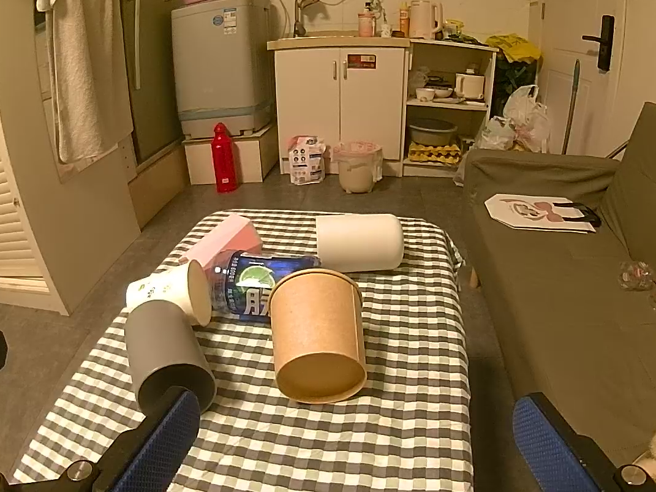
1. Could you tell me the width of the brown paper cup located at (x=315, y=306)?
The width of the brown paper cup located at (x=315, y=306) is 0.072 m.
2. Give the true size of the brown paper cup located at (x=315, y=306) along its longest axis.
In real life, the brown paper cup located at (x=315, y=306) is about 0.117 m long.
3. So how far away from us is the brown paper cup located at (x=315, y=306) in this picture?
From where the picture was taken, the brown paper cup located at (x=315, y=306) is about 0.302 m away.
